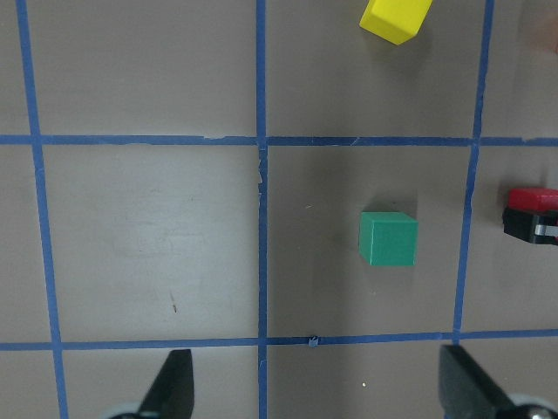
The forward offset of the green cube @ [388, 233] from the gripper's fingertips along the tool axis is 0.259 m.
The forward offset of the red block @ [539, 200] from the gripper's fingertips along the tool axis is 0.270 m.
The forward offset of the yellow cube @ [396, 21] from the gripper's fingertips along the tool axis is 0.245 m.
